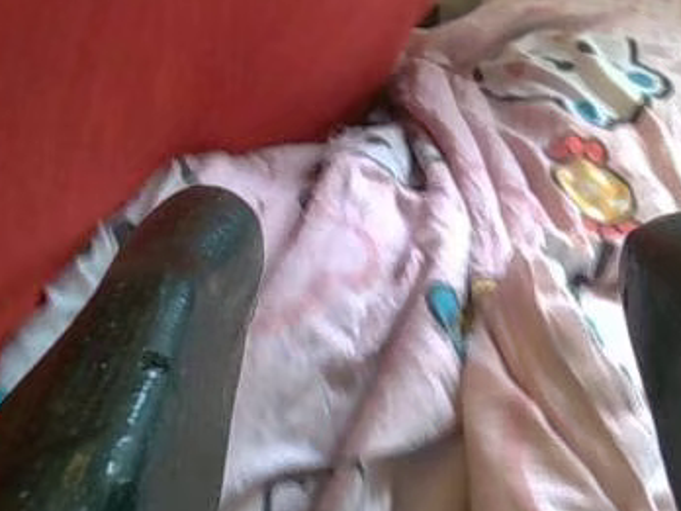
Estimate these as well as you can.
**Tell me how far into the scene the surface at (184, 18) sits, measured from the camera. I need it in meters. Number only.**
0.315

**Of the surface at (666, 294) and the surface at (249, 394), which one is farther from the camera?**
surface at (249, 394)

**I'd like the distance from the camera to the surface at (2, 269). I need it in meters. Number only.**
0.299

